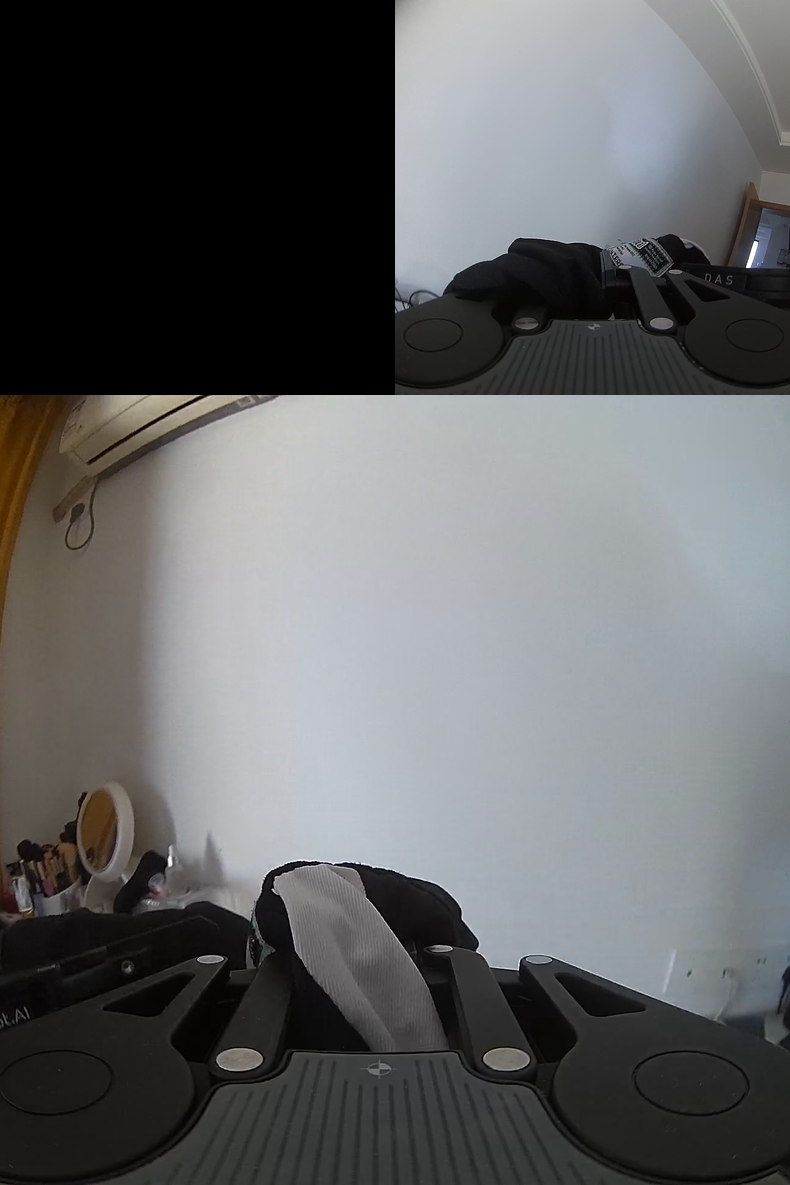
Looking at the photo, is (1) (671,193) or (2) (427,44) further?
(1) (671,193)

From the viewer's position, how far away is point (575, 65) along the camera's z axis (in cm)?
80.6

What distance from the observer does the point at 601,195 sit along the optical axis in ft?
3.126

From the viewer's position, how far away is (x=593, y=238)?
96.1 cm

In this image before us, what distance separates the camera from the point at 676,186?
1218 millimetres

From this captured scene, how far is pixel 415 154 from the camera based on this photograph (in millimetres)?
557

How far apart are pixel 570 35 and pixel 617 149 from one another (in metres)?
0.530

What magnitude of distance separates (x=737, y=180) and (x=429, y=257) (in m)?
2.113

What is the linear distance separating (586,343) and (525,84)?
2.721ft

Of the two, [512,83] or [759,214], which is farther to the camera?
[759,214]

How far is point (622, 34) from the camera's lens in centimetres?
89.8

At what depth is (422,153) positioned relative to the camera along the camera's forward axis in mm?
570

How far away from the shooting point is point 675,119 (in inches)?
45.23

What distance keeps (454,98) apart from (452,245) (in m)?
0.480

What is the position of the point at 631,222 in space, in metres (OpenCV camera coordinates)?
(0.184, 0.116, 1.067)

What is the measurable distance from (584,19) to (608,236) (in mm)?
973

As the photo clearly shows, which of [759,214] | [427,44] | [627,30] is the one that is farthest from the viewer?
[759,214]

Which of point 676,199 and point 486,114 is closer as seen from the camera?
point 486,114

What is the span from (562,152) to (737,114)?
1563 mm

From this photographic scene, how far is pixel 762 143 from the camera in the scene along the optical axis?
67.09 inches

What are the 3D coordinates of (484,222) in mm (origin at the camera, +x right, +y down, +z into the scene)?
(-359, 83, 712)

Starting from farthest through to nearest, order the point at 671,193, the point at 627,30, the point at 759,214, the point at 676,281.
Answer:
the point at 759,214 > the point at 671,193 > the point at 627,30 > the point at 676,281

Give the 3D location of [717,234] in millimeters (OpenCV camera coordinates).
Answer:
(970, 288, 1599)
